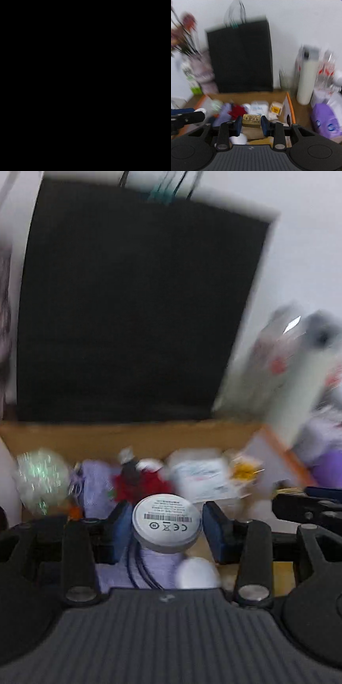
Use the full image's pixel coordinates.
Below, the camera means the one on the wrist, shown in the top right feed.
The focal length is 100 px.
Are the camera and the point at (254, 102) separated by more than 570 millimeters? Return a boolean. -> False
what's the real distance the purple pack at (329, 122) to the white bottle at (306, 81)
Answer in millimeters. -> 168 millimeters
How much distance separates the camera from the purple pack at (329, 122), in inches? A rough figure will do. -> 8 inches
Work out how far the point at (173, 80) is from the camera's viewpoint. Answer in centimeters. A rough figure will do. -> 68 centimeters
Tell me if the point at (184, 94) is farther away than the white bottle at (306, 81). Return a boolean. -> True
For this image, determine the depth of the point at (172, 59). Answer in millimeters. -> 549 millimeters
